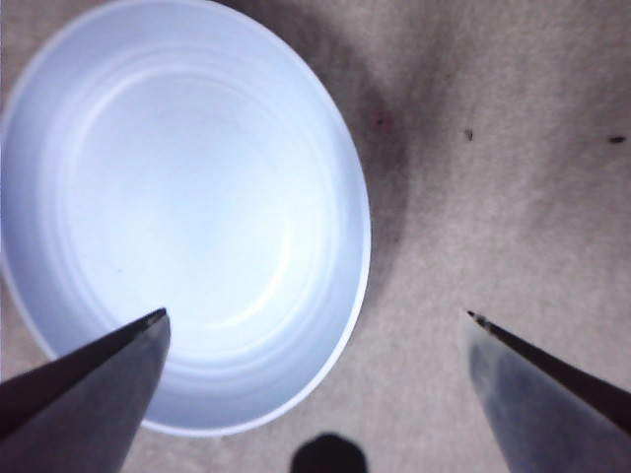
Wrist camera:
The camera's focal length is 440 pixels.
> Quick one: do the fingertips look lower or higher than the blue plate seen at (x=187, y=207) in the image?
lower
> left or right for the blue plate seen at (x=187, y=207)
left
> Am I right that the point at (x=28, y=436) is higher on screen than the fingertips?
no
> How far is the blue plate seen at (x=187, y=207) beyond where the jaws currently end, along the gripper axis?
about 10.1cm
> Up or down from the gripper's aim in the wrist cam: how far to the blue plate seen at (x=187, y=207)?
0.4cm up
